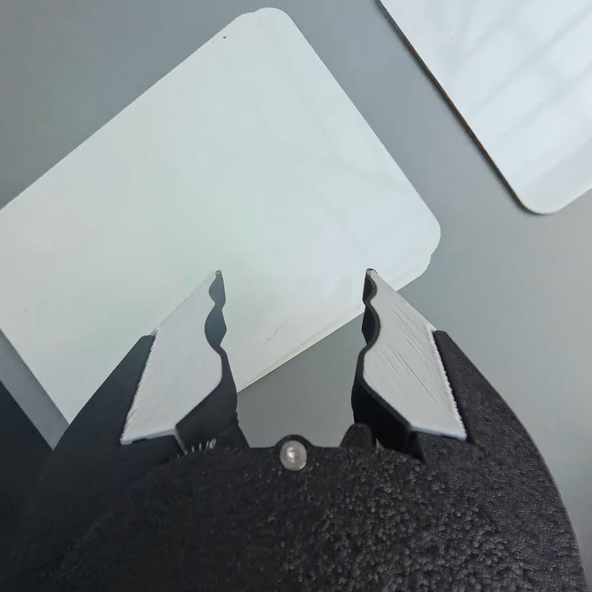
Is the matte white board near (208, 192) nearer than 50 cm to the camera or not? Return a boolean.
True
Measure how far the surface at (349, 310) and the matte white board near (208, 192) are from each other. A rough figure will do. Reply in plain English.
Taking depth into account, the surface at (349, 310) and the matte white board near (208, 192) are 15 cm apart.
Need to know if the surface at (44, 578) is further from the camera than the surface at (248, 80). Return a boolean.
False
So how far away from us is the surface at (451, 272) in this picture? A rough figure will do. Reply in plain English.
Measured from the camera, the surface at (451, 272) is 20 cm away.
